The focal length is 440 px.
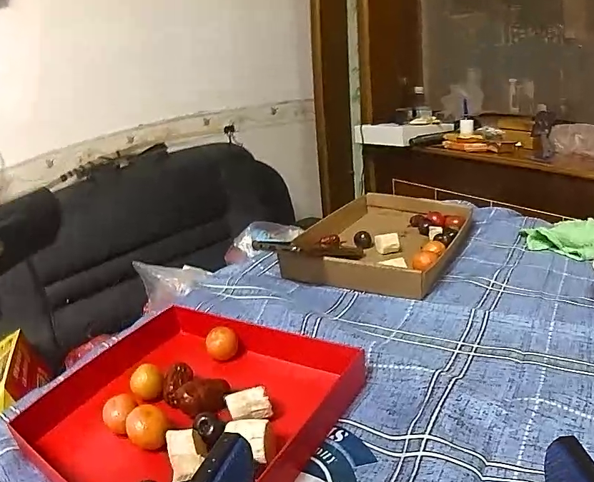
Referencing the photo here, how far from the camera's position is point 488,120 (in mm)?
1179

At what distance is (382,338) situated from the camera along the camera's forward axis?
0.43 metres

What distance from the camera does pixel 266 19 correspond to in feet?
5.44

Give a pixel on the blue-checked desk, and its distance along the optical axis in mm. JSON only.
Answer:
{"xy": [547, 399], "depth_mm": 281}

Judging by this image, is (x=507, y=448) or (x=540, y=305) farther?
(x=540, y=305)

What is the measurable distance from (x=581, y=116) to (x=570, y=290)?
743 mm

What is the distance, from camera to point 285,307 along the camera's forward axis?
0.49m

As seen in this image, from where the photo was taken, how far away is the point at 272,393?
36.6 centimetres

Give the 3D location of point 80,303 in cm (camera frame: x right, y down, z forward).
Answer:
(-62.0, 14.4, 112.8)

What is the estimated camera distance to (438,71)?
1.34m

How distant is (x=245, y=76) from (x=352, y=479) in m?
1.64

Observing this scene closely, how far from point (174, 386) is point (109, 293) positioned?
0.92m

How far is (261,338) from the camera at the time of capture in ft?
1.37

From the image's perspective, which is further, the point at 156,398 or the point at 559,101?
the point at 559,101

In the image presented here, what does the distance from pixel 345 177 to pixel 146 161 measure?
75.8 centimetres

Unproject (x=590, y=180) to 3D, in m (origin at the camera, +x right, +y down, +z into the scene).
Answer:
(0.617, -0.159, 0.793)

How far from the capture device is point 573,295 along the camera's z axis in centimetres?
46.0

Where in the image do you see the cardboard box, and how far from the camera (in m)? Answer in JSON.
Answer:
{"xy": [361, 274], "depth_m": 0.528}
